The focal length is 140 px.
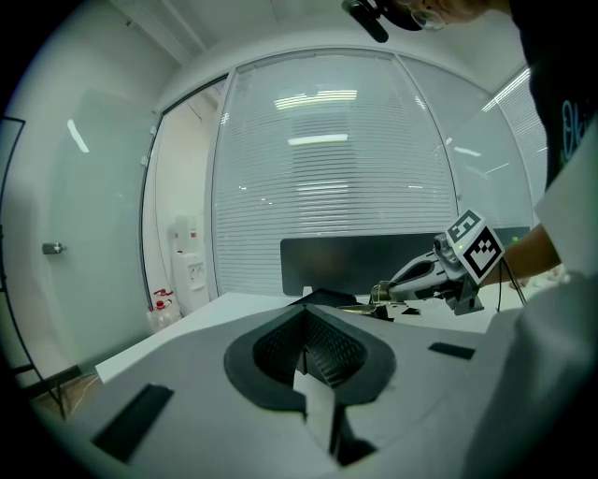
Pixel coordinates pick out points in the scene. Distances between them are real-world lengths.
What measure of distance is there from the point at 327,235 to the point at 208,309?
1.827ft

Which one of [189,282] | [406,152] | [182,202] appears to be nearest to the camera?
[406,152]

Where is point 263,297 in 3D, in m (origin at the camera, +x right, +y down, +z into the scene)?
(-0.164, 0.268, 0.584)

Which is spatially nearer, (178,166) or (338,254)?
(338,254)

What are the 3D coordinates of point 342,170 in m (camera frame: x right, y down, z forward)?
(0.178, -0.283, 0.563)

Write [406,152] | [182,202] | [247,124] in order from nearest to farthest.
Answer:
[406,152], [247,124], [182,202]

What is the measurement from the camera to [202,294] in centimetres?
146.7

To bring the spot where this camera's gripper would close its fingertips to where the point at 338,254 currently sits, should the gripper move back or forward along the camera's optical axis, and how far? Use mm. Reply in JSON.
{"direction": "forward", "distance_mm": 418}

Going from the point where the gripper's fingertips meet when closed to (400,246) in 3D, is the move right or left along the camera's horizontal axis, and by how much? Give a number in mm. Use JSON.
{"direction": "right", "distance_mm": 383}

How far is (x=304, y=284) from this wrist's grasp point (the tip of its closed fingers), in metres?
0.47

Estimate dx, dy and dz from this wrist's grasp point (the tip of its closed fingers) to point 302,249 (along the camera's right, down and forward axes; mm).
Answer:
(-4, -3, 439)

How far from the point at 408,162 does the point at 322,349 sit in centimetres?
77.1

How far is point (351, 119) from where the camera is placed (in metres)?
0.55

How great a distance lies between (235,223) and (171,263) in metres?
1.50

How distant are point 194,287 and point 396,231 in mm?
1974

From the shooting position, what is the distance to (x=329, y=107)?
1.856 ft

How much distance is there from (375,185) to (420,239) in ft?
0.95

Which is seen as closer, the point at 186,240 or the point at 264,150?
the point at 264,150

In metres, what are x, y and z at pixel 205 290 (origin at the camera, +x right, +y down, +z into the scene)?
(-1.205, 0.681, 1.508)

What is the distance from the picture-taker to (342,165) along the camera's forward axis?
0.56m

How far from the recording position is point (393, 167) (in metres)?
0.53

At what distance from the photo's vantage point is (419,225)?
0.51m

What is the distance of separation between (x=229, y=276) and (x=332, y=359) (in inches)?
27.35

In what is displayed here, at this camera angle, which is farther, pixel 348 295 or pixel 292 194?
pixel 292 194

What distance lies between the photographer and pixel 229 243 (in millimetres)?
638

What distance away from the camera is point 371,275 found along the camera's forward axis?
1.677 ft

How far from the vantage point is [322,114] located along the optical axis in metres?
0.57
